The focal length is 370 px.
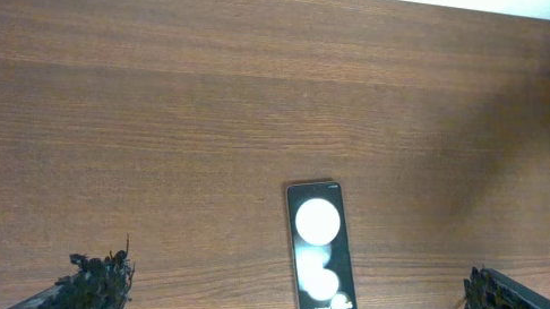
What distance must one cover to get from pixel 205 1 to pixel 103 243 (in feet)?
1.097

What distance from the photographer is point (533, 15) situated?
0.595 m

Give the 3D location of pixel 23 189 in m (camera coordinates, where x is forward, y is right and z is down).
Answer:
(0.423, -0.275, 0.039)

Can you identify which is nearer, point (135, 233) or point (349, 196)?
point (135, 233)

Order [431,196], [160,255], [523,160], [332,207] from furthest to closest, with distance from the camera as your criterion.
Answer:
1. [523,160]
2. [431,196]
3. [332,207]
4. [160,255]

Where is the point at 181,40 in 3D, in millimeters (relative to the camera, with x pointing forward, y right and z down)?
(492, -121, -150)

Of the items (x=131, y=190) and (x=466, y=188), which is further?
(x=466, y=188)

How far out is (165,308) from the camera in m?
0.413

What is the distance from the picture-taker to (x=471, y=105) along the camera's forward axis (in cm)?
53.8

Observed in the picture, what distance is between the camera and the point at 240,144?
1.544 feet

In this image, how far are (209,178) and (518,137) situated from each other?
467 mm

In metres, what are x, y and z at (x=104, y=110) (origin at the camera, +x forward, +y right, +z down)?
(0.457, -0.203, -0.053)

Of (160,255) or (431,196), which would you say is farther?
(431,196)

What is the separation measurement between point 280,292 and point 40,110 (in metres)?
0.351

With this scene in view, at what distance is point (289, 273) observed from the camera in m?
0.441

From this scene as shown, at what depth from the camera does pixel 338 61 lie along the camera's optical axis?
52.0cm

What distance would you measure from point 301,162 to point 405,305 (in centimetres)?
22.4

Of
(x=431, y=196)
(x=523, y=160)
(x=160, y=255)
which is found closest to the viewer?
(x=160, y=255)

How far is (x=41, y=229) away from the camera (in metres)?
0.416

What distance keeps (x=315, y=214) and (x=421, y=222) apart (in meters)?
0.150

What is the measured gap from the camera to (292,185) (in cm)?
46.3

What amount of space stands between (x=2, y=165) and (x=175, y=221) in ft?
0.641

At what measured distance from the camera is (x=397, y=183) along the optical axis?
48.9 centimetres
